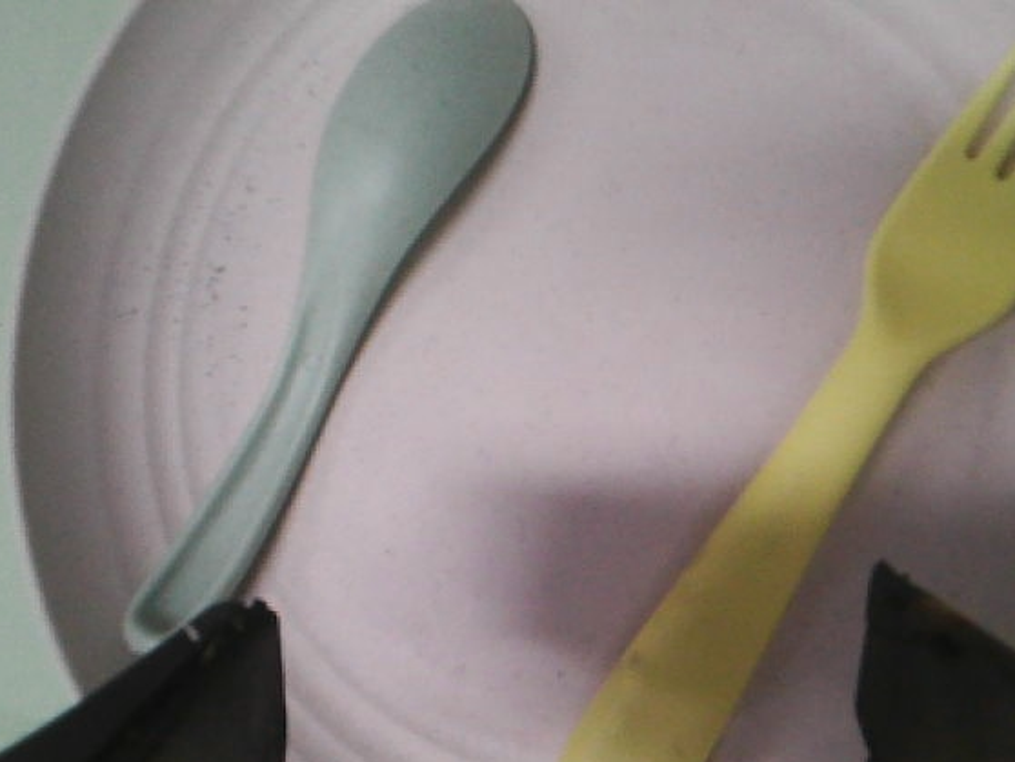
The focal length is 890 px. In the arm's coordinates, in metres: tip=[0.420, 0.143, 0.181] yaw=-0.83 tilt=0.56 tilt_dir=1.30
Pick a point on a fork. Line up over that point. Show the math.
Fork: pixel (966, 231)
Going straight down, the gripper lands at: (653, 618)
Offset right in the image ≈ 0.055 m
Offset up in the image ≈ 0.065 m
Image right, in the arm's axes = (cos(yaw), sin(yaw)) = (cos(-0.83), sin(-0.83)) = (0.675, -0.738)
Image up, in the arm's axes = (-sin(yaw), cos(yaw)) = (0.738, 0.675)
Move = offset right × image right + offset up × image up = 0.055 × (0.675, -0.738) + 0.065 × (0.738, 0.675) = (0.085, 0.003) m
Target = tip + move = (0.420, 0.143) + (0.085, 0.003) = (0.505, 0.146) m
Distance to move = √(0.085² + 0.003²) = 0.085 m
Lined up to begin with (within 0.02 m)? 0.085 ≥ 0.02, so no
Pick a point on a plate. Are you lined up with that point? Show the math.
Plate: pixel (619, 322)
Going straight down, the gripper lands at: (653, 618)
Offset right in the image ≈ -0.006 m
Offset up in the image ≈ 0.056 m
Image right, in the arm's axes = (cos(yaw), sin(yaw)) = (cos(-0.83), sin(-0.83)) = (0.675, -0.738)
Image up, in the arm's axes = (-sin(yaw), cos(yaw)) = (0.738, 0.675)
Move = offset right × image right + offset up × image up = -0.006 × (0.675, -0.738) + 0.056 × (0.738, 0.675) = (0.037, 0.042) m
Target = tip + move = (0.420, 0.143) + (0.037, 0.042) = (0.457, 0.185) m
Distance to move = √(0.037² + 0.042²) = 0.056 m
Lined up (within 0.02 m)? 0.056 ≥ 0.02, so no
